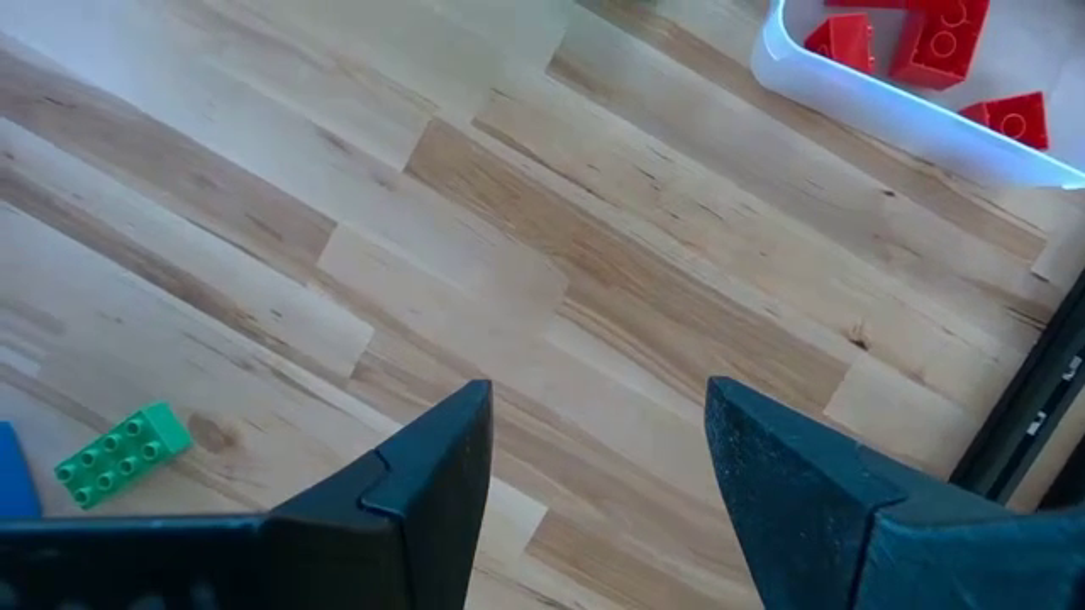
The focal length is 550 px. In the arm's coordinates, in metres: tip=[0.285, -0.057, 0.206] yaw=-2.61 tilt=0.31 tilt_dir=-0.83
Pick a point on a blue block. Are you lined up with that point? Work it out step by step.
Blue block: pixel (21, 507)
Where the gripper would land: (595, 317)
Error right in the picture: about -0.350 m
Error up in the picture: about -0.120 m
Picture right, in the arm's axes = (cos(yaw), sin(yaw)) = (cos(-2.61), sin(-2.61)) = (-0.862, -0.507)
Picture up, in the arm's axes = (-sin(yaw), cos(yaw)) = (0.507, -0.862)
Move = error right * picture right + error up * picture up = -0.350 * (-0.862, -0.507) + (-0.120) * (0.507, -0.862) = (0.241, 0.281) m
New position = tip + move = (0.285, -0.057) + (0.241, 0.281) = (0.526, 0.224) m
Length of the move = sqrt(0.241^2 + 0.281^2) = 0.370 m
Lined up (within 0.02 m)? 0.370 >= 0.02, so no
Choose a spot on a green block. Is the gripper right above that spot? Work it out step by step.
Green block: pixel (148, 438)
Where the gripper would land: (595, 317)
Error right in the picture: about -0.259 m
Error up in the picture: about -0.072 m
Picture right, in the arm's axes = (cos(yaw), sin(yaw)) = (cos(-2.61), sin(-2.61)) = (-0.862, -0.507)
Picture up, in the arm's axes = (-sin(yaw), cos(yaw)) = (0.507, -0.862)
Move = error right * picture right + error up * picture up = -0.259 * (-0.862, -0.507) + (-0.072) * (0.507, -0.862) = (0.187, 0.193) m
New position = tip + move = (0.285, -0.057) + (0.187, 0.193) = (0.472, 0.136) m
Length of the move = sqrt(0.187^2 + 0.193^2) = 0.269 m
Lined up (within 0.02 m)? 0.269 >= 0.02, so no
